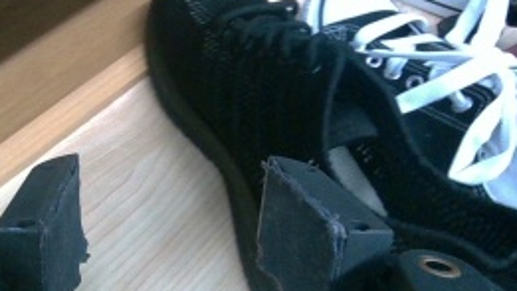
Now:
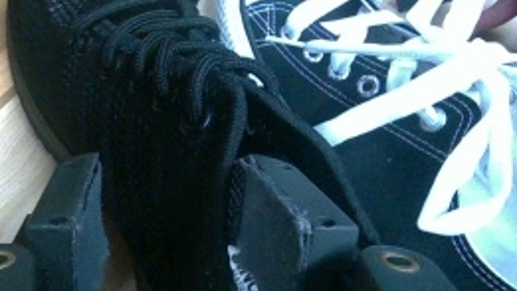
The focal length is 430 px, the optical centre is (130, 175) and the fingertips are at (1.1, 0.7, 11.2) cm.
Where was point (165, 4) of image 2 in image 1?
[276, 13]
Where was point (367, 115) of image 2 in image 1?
[413, 97]
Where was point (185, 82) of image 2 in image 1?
[302, 49]
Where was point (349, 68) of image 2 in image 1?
[400, 71]
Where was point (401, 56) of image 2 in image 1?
[439, 61]
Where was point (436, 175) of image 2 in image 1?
[462, 142]
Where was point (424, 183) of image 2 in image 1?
[453, 148]
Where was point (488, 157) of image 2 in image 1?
[500, 127]
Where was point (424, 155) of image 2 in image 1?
[454, 129]
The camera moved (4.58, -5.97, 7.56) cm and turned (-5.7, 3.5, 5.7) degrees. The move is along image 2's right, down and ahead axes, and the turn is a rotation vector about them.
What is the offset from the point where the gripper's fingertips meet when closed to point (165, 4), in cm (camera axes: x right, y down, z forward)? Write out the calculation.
In image 1: (276, 13)
Lens distortion: small
Without the rotation = (276, 13) rotated by (5.7, -3.5, -5.7) degrees = (234, -47)
Shift in x = 234 - 165 = 69 px
Pixels from centre = 234 - 130 = 104 px
Depth = (focal length * move right - pixels from centre * move ahead) / shift = (430 * 4.58 - 104 * 7.56) / 69 = (1969.4 - 786.24) / 69 = 1183.16 / 69 = 17.1 cm
Right of the camera = (x - centre x) * depth / focal length = (165 - 130) * 17.1 / 430 = 1.4 cm
Down from the camera = (y - centre y) * depth / focal length = (4 - 175) * 17.1 / 430 = -6.8 cm
Offset = (right, down, depth) - fingertips = (1.4, -6.8, 17.1) - (1.1, 0.7, 11.2) = (0.3, -7.5, 5.9) cm
Between the fingers? no
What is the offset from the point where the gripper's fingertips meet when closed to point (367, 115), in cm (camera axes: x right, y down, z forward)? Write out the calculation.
In image 1: (413, 97)
Lens distortion: small
Without the rotation = (413, 97) rotated by (5.7, -3.5, -5.7) degrees = (373, 29)
Shift in y = 29 - 115 = -86 px
Pixels from centre = 29 - 175 = -146 px
Depth = (focal length * move down - pixels from centre * move ahead) / shift = (430 * (-5.97) - (-146) * 7.56) / (-86) = (-2567.1 - (-1103.76)) / (-86) = -1463.34 / (-86) = 17.0 cm
Right of the camera = (x - centre x) * depth / focal length = (367 - 130) * 17.0 / 430 = 9.4 cm
Down from the camera = (y - centre y) * depth / focal length = (115 - 175) * 17.0 / 430 = -2.4 cm
Offset = (right, down, depth) - fingertips = (9.4, -2.4, 17.0) - (1.1, 0.7, 11.2) = (8.3, -3.1, 5.8) cm
Between the fingers? no
